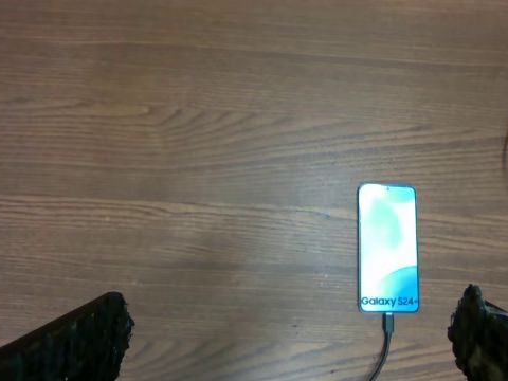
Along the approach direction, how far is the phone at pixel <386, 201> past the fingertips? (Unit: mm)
about 321 mm

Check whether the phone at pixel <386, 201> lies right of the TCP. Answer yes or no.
yes

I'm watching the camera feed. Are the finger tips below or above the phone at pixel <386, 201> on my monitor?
below

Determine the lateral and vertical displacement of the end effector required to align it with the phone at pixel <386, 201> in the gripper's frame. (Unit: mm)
115 mm to the right and 135 mm down

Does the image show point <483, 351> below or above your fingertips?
below

